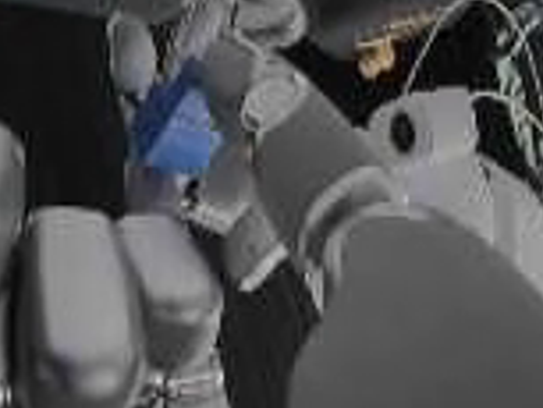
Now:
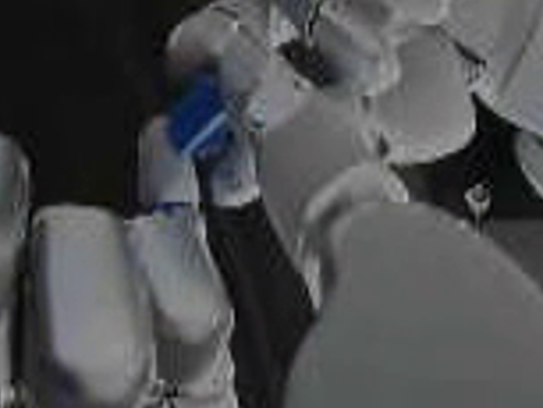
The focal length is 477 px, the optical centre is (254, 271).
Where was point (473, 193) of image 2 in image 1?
hidden
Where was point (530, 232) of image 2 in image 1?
hidden
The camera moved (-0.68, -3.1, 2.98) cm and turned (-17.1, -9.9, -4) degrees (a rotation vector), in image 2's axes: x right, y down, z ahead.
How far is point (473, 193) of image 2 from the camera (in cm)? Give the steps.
Match in image 1: hidden, so can't triangulate
Depth by eye ≈ 285.6 cm
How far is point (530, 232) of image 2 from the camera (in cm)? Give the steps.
Match in image 1: hidden, so can't triangulate
Depth by eye ≈ 270.6 cm
